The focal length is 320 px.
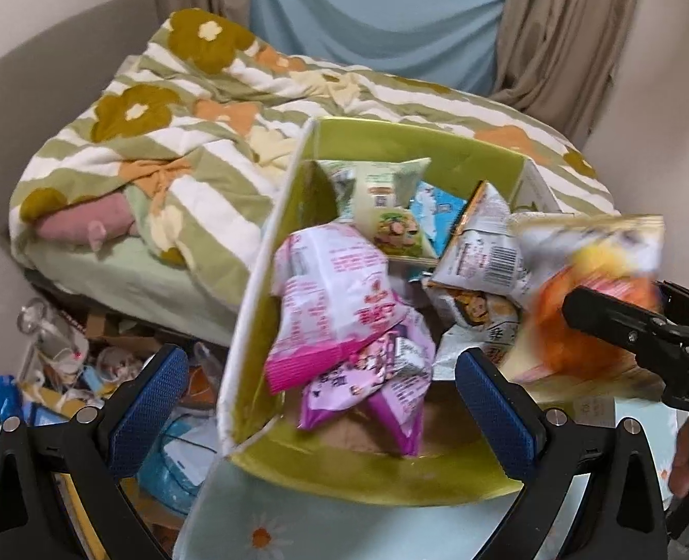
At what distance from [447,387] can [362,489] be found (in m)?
0.153

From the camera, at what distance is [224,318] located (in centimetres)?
60.2

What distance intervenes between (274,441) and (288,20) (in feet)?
5.081

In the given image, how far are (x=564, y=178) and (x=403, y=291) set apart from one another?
3.112 feet

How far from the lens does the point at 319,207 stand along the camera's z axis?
32.7 cm

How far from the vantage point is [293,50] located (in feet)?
3.917

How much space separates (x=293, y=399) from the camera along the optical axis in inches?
9.80

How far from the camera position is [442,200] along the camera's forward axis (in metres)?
0.307

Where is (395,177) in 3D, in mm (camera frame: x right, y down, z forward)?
(41, -81, 244)

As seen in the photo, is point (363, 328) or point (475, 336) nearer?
point (363, 328)

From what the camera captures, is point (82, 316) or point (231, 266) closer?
point (231, 266)

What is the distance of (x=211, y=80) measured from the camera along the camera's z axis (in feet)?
2.582

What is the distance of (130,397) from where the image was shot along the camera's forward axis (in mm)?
69

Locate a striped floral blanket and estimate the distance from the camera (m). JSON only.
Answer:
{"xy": [170, 148], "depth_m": 0.583}

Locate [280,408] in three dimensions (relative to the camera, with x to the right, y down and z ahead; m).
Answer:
(-0.050, 0.104, 0.239)

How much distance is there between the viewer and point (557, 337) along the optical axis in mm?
126

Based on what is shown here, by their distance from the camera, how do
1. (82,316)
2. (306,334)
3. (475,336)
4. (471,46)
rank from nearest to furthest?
(306,334), (475,336), (82,316), (471,46)

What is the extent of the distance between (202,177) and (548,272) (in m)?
0.610
